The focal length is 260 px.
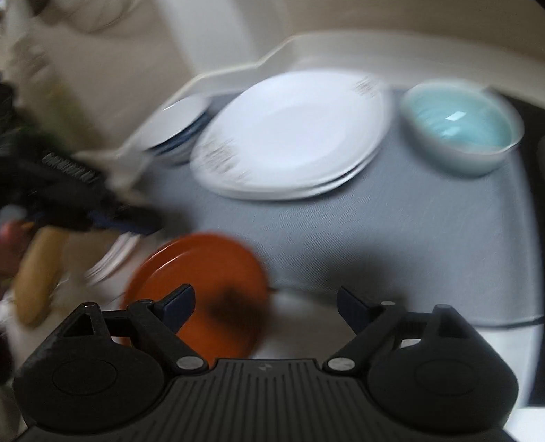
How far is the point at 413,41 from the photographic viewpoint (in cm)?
31.8

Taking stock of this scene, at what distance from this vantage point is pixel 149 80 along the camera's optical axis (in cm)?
35.8

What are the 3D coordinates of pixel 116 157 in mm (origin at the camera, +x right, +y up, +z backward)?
(-254, 106, -357)

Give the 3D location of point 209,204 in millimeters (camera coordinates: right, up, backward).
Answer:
(-68, 18, -275)

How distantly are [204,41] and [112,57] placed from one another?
0.16 m

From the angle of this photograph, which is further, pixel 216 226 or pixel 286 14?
pixel 286 14

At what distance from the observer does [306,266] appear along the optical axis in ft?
0.65

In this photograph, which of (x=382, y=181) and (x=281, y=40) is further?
(x=281, y=40)

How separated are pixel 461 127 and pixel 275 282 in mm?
252

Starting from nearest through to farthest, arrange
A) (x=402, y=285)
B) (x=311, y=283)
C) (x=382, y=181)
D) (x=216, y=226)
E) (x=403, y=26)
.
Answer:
(x=402, y=285) < (x=311, y=283) < (x=382, y=181) < (x=216, y=226) < (x=403, y=26)

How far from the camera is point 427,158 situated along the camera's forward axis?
0.21m

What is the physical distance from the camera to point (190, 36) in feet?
1.18

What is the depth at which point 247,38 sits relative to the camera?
0.34 metres

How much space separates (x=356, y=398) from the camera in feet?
0.14

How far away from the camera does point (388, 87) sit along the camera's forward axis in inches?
12.02

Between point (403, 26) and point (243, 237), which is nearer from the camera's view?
point (243, 237)

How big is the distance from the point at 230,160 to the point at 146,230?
0.13m

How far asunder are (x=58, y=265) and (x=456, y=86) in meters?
0.61

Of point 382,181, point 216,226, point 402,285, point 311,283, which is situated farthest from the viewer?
point 216,226

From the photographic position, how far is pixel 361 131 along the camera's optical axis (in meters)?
0.24

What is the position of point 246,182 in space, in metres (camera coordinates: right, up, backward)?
(-0.025, 0.038, -0.251)

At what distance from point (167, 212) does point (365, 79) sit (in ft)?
0.94

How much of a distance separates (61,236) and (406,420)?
509 mm
